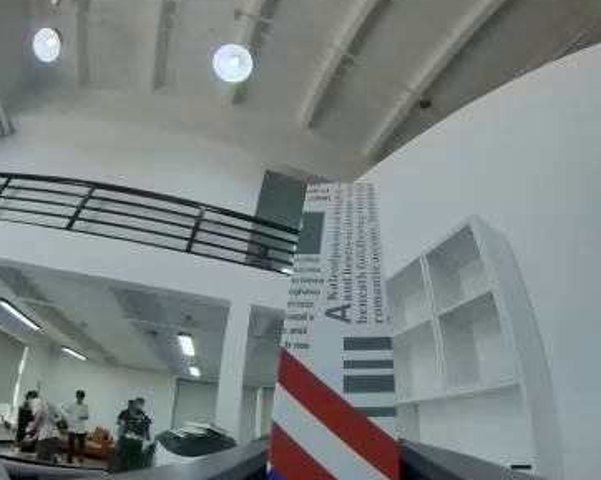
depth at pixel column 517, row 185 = 95.6 cm
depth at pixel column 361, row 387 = 8.1 cm
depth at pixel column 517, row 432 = 52.1 cm
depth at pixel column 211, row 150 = 423.1 cm
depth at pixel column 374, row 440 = 6.5 cm
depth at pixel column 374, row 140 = 497.5 cm
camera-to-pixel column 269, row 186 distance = 450.8 cm
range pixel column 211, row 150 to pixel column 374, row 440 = 469.3 cm
